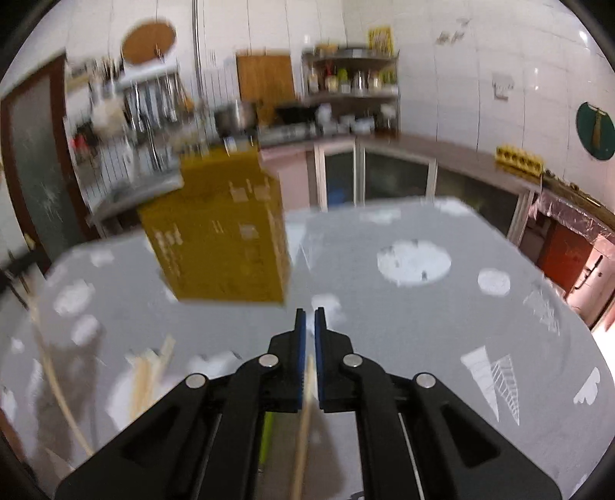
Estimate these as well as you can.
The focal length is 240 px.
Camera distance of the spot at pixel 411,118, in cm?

146.6

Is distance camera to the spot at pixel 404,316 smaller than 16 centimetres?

no

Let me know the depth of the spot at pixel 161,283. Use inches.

12.0

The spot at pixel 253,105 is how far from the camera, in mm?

1063

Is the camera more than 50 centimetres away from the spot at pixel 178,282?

no

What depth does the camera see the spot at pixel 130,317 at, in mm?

250

